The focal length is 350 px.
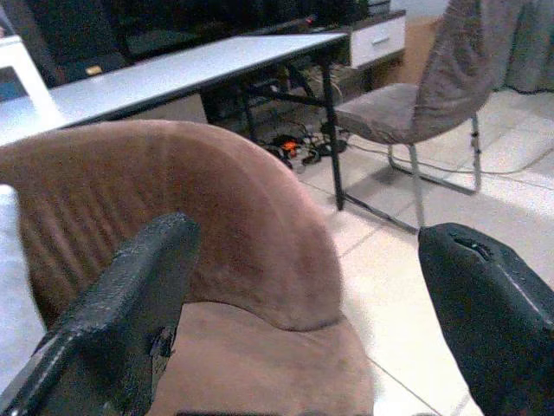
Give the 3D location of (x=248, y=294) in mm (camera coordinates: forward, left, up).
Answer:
(586, 52, -143)

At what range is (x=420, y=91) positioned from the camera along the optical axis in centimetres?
102.8

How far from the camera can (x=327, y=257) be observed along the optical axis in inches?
21.58

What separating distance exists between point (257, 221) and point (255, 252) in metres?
0.049

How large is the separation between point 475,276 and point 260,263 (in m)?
0.483

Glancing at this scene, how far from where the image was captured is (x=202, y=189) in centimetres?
58.7

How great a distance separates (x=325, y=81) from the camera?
4.016 feet

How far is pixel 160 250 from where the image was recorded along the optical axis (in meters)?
0.076

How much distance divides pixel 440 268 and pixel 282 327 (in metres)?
0.518

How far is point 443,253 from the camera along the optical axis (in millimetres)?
87

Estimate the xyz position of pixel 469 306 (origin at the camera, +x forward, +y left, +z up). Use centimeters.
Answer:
(7.7, -4.2, -2.2)

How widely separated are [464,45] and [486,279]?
3.461 feet

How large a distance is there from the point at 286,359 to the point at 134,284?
552 mm

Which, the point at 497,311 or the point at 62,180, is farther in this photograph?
the point at 62,180

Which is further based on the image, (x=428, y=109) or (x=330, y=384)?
(x=428, y=109)

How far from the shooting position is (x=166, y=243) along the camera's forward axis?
7.9cm

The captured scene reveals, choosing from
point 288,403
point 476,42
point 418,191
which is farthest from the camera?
point 418,191

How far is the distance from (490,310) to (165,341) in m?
0.068

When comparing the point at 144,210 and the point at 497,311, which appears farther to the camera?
the point at 144,210

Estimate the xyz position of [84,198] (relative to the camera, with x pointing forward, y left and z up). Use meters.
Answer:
(0.621, 0.344, 0.016)

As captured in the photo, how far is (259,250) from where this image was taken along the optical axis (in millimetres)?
544

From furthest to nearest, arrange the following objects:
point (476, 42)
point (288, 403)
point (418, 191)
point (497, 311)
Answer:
point (418, 191), point (476, 42), point (288, 403), point (497, 311)

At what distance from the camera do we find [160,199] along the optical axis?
0.620 m
